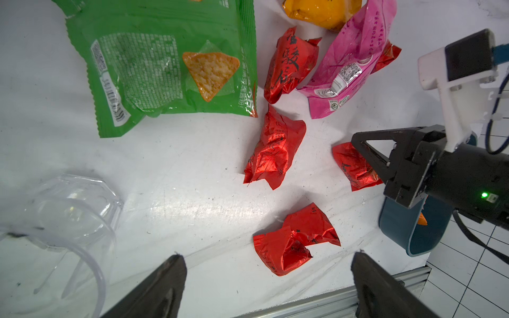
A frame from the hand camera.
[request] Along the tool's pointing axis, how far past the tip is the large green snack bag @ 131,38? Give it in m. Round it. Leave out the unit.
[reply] 0.07
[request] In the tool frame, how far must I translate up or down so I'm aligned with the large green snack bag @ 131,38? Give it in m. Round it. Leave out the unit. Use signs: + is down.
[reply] -0.10
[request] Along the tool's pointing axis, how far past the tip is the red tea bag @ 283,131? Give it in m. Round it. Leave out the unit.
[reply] 0.12
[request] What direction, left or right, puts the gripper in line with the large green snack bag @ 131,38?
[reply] left
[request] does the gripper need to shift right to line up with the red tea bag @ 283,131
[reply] yep
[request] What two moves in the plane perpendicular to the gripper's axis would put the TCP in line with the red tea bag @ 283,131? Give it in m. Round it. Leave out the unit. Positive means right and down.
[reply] 0.03, -0.03
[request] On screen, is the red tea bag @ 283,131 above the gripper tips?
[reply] yep
